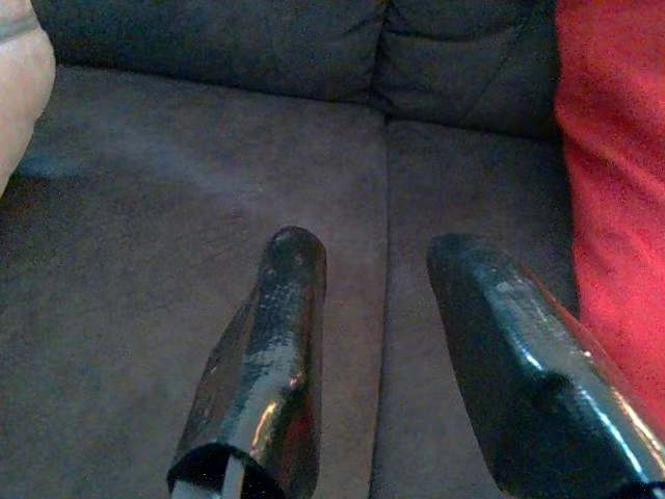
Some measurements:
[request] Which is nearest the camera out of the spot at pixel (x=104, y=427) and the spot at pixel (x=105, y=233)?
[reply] spot at pixel (x=104, y=427)
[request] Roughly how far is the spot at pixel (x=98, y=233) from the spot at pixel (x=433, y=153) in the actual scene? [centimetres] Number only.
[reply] 33.0
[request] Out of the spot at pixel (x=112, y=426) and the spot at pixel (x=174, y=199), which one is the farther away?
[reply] spot at pixel (x=174, y=199)
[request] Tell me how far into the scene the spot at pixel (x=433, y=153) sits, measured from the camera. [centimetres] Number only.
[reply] 45.5
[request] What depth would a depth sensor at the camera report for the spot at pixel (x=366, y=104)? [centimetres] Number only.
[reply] 49.7
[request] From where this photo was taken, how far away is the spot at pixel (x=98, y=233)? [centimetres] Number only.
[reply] 31.4
